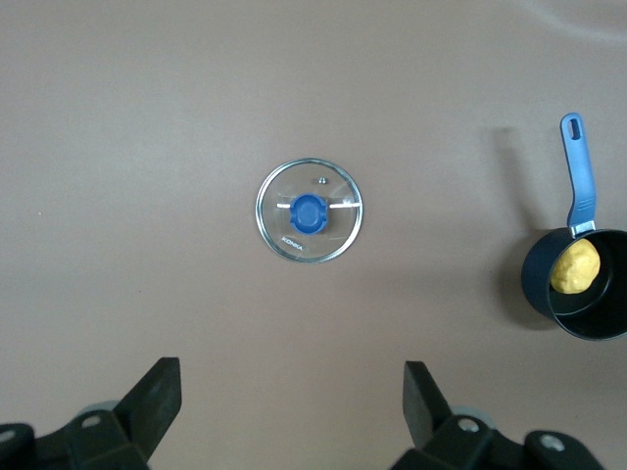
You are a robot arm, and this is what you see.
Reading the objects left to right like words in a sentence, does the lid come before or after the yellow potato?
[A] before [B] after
A
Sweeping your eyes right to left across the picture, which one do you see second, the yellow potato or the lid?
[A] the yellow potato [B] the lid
B
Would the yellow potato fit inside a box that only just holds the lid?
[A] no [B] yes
B
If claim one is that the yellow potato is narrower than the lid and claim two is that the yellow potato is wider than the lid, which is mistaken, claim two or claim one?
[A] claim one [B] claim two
B
